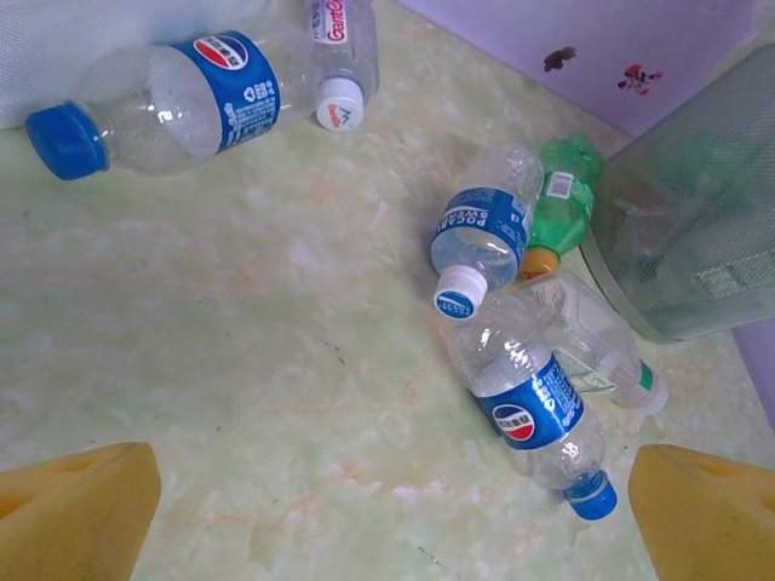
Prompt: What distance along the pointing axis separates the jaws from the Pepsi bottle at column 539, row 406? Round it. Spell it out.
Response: Fourteen centimetres

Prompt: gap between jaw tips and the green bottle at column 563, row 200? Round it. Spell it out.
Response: Thirty-five centimetres

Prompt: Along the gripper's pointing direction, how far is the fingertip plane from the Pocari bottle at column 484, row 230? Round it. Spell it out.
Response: Twenty-two centimetres

